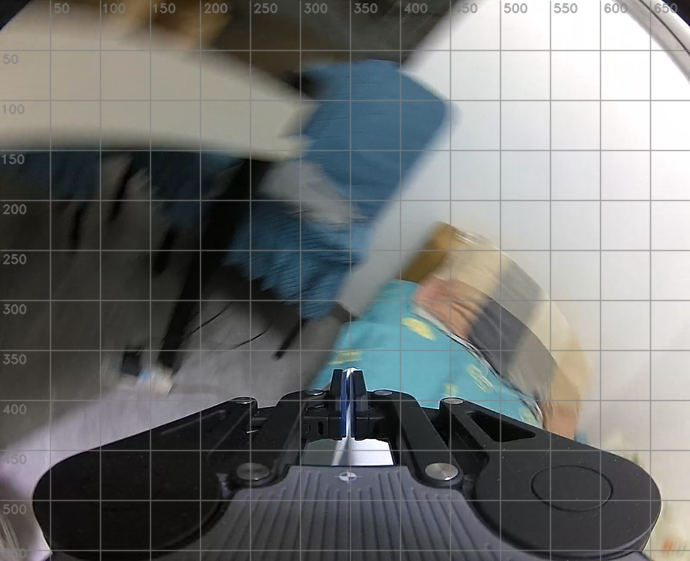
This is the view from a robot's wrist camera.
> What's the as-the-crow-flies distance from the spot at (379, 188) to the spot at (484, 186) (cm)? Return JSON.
{"estimate_cm": 36.4}
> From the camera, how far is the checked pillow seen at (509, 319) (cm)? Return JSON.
{"estimate_cm": 81.8}
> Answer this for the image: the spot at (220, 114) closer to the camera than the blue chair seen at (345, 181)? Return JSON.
{"estimate": true}
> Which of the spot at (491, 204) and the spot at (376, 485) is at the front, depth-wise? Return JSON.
{"estimate": "spot at (376, 485)"}
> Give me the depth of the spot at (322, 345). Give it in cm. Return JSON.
{"estimate_cm": 112.1}
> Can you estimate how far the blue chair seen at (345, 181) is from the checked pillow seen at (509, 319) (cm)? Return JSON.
{"estimate_cm": 67.7}
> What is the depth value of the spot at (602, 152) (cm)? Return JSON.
{"estimate_cm": 79.1}
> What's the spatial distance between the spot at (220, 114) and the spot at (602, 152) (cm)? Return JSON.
{"estimate_cm": 121.7}
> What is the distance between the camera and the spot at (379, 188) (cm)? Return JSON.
{"estimate_cm": 104.3}
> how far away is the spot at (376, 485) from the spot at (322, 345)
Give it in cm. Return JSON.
{"estimate_cm": 107.1}
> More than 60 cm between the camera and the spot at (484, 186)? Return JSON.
{"estimate": true}
